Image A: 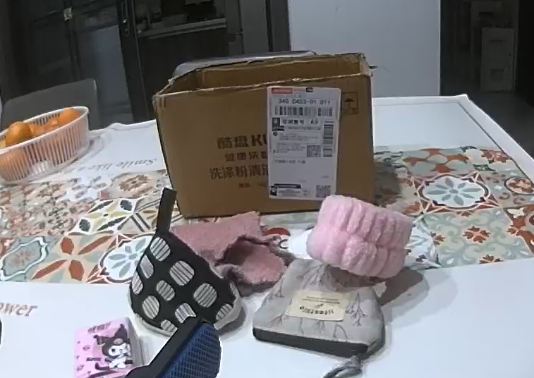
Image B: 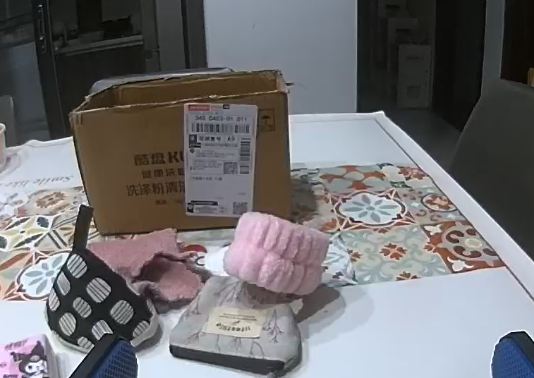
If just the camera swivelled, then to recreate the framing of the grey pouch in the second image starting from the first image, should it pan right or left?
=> right
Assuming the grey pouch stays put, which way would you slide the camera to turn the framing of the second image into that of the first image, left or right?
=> left
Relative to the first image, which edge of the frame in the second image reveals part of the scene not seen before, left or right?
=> right
